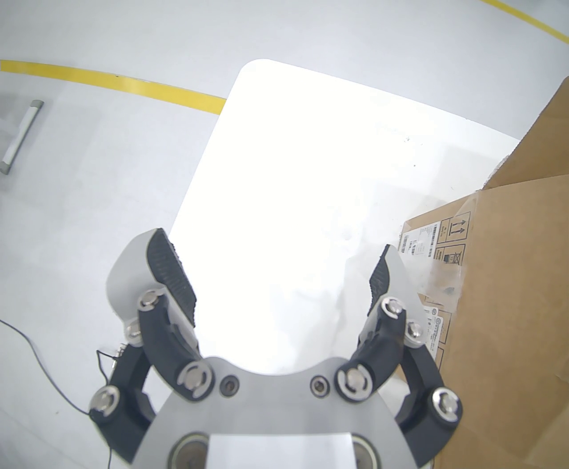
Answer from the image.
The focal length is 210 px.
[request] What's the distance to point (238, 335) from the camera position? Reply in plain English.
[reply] Roughly 0.360 metres.
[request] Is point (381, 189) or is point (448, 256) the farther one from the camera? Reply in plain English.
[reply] point (381, 189)
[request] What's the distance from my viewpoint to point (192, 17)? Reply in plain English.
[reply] Roughly 1.198 metres from the viewpoint.
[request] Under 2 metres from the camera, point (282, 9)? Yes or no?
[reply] yes
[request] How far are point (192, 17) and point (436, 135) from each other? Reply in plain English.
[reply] It's about 1.621 metres.
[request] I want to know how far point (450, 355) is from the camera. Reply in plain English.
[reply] The depth is 0.208 metres.
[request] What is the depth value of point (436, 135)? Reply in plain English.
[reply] 0.397 metres, roughly.
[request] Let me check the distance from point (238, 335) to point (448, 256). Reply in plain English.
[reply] approx 0.328 metres
